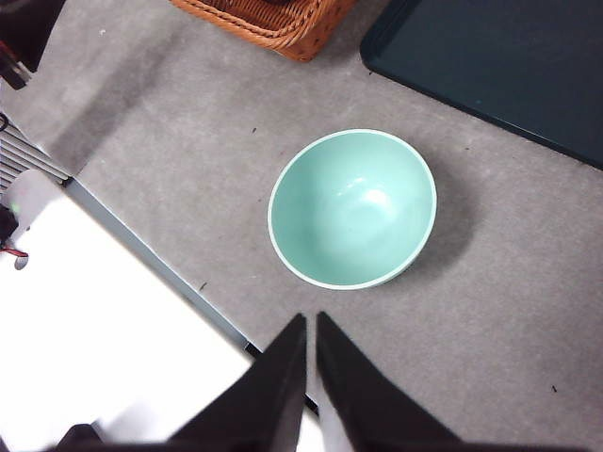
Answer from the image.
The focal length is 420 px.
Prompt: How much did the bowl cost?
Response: The photo doesn't show the bowl's price, so I can't tell.

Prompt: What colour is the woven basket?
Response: The woven basket is orange-brown.

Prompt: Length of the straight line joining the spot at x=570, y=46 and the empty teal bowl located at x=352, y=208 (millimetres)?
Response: roughly 212 mm

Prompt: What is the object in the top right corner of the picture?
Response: It is a flat tray with a raised rim.

